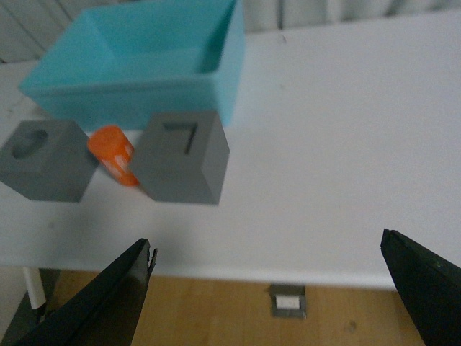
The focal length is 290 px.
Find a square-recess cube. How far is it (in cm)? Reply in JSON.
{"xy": [181, 158], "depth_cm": 32.1}
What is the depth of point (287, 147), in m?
0.406
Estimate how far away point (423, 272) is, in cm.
7.9
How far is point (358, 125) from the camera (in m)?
0.406
